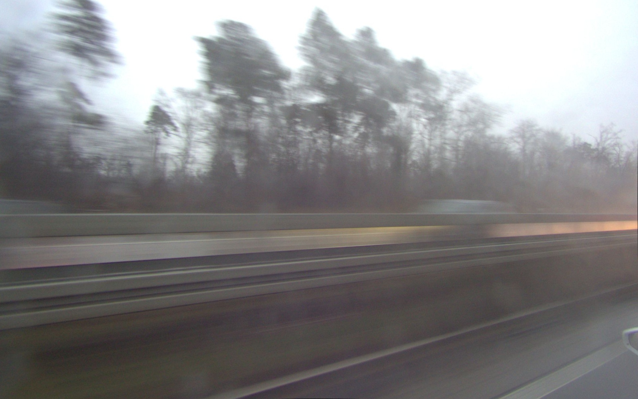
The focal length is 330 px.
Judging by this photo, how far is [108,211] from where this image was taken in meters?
2.93

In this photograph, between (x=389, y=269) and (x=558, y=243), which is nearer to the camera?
(x=389, y=269)

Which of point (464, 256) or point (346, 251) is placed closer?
point (346, 251)

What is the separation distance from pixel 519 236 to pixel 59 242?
7.84 meters

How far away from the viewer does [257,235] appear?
3660mm

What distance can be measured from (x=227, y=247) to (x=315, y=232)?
105 centimetres

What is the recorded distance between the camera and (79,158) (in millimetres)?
22994

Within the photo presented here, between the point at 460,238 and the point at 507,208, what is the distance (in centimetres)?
102

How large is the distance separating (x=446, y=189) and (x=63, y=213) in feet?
160

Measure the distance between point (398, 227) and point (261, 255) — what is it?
6.44 feet

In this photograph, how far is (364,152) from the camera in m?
40.5

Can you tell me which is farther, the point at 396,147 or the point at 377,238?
the point at 396,147

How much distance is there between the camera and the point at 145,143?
26.7m

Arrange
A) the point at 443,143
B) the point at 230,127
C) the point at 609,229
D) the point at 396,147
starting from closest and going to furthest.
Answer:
the point at 609,229 → the point at 230,127 → the point at 396,147 → the point at 443,143

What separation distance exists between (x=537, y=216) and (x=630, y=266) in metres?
2.07

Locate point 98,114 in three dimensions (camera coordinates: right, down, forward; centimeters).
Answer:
(-2179, -824, 3200)

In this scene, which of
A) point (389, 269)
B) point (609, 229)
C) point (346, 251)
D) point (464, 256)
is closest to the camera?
point (389, 269)

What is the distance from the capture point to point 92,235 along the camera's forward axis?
283cm

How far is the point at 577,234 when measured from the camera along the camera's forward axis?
833cm

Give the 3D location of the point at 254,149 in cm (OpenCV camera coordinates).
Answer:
(-685, -510, 3338)

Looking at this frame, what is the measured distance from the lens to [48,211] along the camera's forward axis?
2.73 m

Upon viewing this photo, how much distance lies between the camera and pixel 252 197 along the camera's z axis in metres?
31.7

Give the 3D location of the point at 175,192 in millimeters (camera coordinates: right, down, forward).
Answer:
(-12409, -787, 27748)
